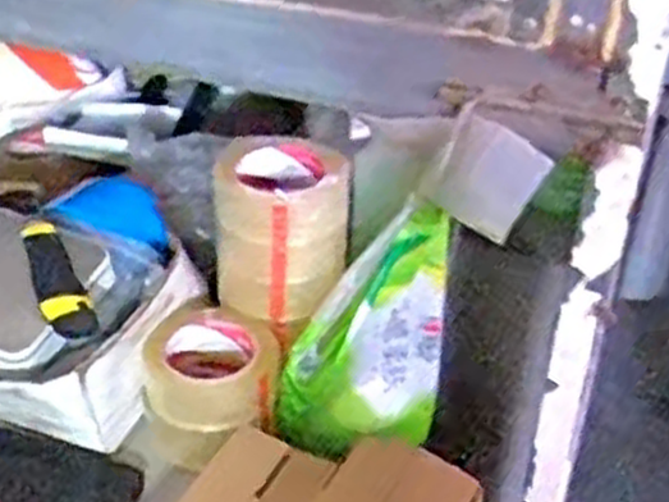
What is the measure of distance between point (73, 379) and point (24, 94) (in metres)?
0.741

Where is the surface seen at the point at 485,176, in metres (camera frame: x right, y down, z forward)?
(0.119, -0.059, 0.824)

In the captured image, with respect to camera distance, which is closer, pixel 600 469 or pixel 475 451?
pixel 600 469

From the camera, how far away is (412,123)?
32.44 inches

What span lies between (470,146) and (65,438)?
413 mm

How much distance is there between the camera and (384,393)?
1.001 m

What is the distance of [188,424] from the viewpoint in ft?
2.789

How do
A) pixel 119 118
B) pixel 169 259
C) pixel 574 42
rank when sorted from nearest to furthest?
1. pixel 574 42
2. pixel 169 259
3. pixel 119 118

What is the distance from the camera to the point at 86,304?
0.846 m

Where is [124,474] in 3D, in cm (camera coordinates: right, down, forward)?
(-17.6, 18.7, 84.0)

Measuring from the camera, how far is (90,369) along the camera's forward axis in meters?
0.816

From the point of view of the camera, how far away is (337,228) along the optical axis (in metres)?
0.905

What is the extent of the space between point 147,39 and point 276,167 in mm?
174

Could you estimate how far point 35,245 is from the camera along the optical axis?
0.903 meters

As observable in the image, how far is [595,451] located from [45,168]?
2.533ft

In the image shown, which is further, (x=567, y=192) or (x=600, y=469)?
(x=600, y=469)

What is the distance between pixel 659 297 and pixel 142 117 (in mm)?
805

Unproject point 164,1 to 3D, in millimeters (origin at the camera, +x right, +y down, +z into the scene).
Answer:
(-144, -210, 872)

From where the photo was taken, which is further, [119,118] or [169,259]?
[119,118]

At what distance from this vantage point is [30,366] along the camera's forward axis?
2.699 feet

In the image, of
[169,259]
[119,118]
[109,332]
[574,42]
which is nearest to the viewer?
[574,42]

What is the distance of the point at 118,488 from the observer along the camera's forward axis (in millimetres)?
835

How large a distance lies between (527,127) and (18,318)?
1.458ft
